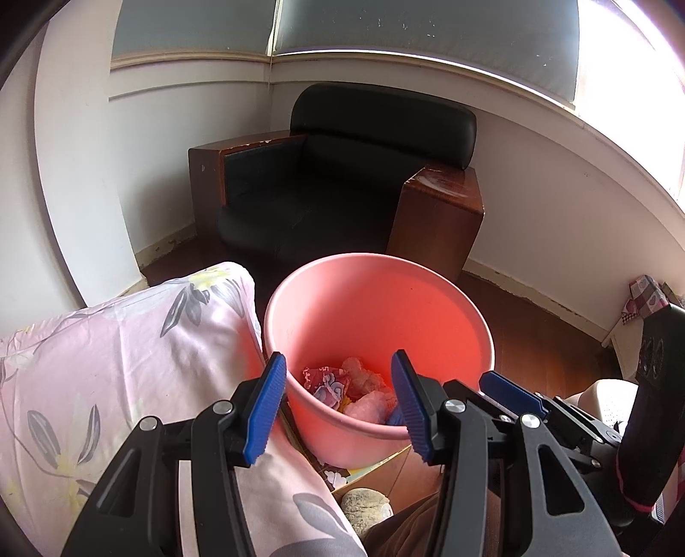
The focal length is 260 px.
| point (438,217) observed depth | 49.7 centimetres |
| camera range to point (525,163) | 84.2 centimetres |
| point (299,70) or point (179,377) farther away | point (299,70) |
| sensor-to-point (304,303) distance | 29.7 centimetres |
| closest between point (204,98) and point (447,262) | point (447,262) |
| point (438,217)–point (204,98) distance | 120.4 centimetres |
